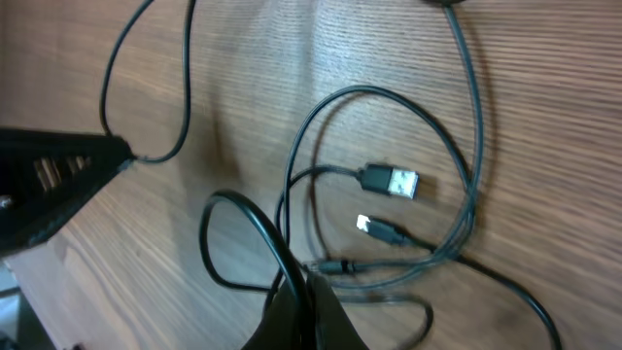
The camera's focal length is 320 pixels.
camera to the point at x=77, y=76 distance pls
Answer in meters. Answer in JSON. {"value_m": 0.382}
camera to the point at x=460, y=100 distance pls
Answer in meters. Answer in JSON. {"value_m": 0.145}
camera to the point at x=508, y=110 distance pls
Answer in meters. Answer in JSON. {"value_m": 0.134}
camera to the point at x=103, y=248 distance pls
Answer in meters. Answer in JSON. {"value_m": 0.360}
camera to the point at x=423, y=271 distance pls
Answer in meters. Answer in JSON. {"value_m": 0.157}
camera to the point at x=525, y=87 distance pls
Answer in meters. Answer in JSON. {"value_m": 0.130}
